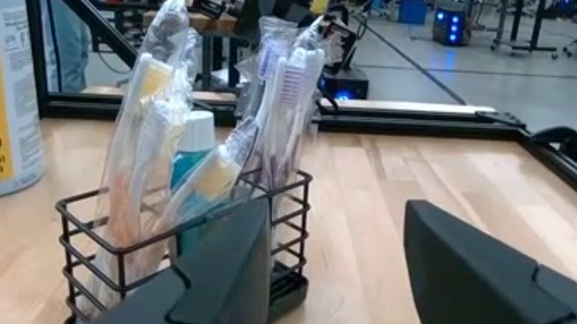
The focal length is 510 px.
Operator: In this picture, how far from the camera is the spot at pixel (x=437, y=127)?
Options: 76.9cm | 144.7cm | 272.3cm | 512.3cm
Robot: 76.9cm
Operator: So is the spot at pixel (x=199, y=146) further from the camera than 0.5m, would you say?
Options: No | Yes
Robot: No
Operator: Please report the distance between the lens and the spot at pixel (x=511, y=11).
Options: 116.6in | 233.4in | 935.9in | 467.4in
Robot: 233.4in
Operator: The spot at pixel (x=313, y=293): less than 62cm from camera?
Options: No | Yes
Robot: Yes
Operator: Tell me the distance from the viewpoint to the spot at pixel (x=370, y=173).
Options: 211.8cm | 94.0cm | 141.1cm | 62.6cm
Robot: 62.6cm
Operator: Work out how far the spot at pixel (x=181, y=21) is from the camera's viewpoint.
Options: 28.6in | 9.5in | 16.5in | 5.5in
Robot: 9.5in
